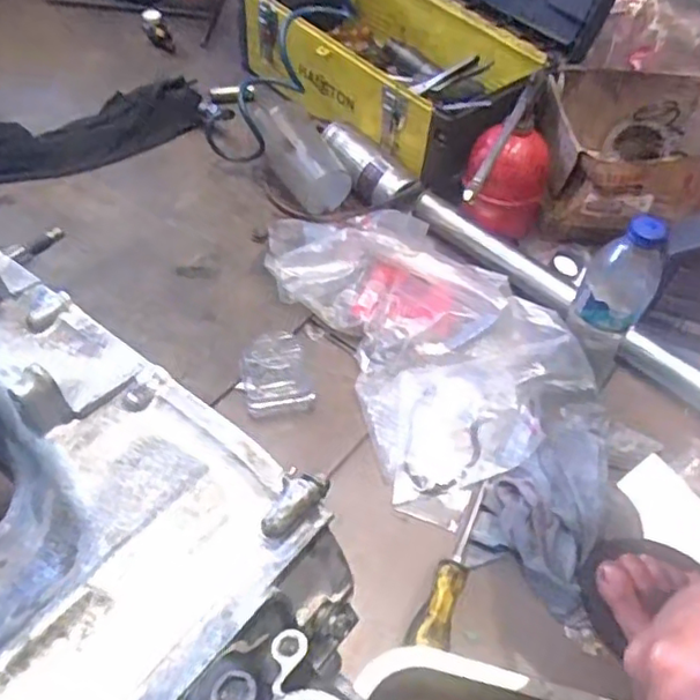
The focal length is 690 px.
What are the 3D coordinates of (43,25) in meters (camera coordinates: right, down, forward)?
(-0.567, -0.599, 1.274)

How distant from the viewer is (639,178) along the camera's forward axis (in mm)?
819

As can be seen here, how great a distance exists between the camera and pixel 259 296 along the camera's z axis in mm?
820

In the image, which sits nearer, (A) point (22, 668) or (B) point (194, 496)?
(A) point (22, 668)

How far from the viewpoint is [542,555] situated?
605mm

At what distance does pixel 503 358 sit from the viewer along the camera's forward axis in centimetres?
69.1

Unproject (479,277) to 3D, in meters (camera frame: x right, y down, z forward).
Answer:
(0.143, -0.079, 0.758)

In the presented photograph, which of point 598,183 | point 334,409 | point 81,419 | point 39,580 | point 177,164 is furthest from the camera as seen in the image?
point 177,164

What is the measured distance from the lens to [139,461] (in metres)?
0.28

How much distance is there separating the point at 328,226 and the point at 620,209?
1.187ft

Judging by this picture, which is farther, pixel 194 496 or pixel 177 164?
pixel 177 164

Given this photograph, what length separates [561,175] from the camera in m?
0.87

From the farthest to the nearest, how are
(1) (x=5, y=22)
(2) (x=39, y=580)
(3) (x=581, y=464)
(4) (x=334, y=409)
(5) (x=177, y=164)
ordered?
(1) (x=5, y=22) > (5) (x=177, y=164) > (4) (x=334, y=409) > (3) (x=581, y=464) > (2) (x=39, y=580)

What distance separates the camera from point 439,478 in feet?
2.20

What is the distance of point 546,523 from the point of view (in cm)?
61.3

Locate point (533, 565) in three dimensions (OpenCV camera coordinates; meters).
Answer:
(0.160, 0.188, 0.603)

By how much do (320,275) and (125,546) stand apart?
0.54 meters

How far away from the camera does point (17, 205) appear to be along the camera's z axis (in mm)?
900

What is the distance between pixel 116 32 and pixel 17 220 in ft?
1.76

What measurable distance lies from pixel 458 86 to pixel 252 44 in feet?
1.11

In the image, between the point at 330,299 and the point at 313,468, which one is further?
the point at 330,299

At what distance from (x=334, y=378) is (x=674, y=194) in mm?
474

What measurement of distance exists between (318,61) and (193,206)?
0.28 m
